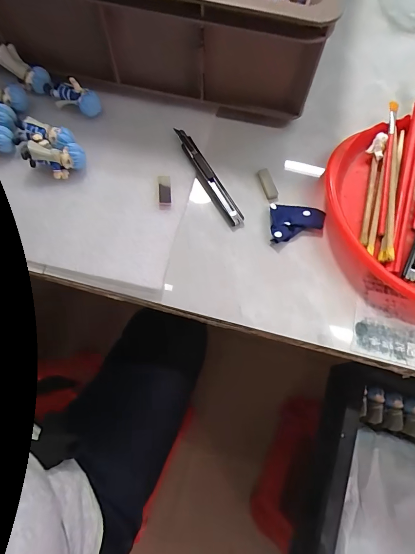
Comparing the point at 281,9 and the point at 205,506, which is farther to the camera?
the point at 205,506

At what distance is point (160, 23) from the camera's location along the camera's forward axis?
0.34 metres

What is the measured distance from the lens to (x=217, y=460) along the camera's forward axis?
100.5 cm

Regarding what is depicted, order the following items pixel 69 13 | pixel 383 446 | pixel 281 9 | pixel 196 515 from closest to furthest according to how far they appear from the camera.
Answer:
pixel 281 9 → pixel 69 13 → pixel 383 446 → pixel 196 515

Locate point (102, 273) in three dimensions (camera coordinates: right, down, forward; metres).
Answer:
(-0.107, -0.004, 0.340)

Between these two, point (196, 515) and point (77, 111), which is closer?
point (77, 111)

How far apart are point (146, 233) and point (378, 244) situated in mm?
248

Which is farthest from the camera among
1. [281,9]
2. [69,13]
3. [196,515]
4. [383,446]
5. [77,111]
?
[196,515]

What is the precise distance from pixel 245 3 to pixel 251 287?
260 millimetres

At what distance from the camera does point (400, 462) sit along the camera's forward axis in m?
0.47

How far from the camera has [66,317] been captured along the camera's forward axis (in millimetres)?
973

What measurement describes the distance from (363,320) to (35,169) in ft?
1.30

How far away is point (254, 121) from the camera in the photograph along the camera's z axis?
1.376 ft

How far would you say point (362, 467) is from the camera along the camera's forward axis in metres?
0.46

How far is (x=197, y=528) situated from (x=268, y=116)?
104.1 centimetres

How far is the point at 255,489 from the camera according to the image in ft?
2.93

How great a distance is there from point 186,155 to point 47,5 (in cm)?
20.3

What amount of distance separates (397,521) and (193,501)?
0.68 metres

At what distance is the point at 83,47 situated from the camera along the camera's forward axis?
388 millimetres

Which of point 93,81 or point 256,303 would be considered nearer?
point 256,303

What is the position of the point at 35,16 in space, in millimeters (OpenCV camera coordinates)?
(-185, -280, 361)

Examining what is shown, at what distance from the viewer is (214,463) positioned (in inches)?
39.51

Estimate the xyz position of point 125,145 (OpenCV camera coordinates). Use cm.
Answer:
(-10.0, -16.2, 41.2)
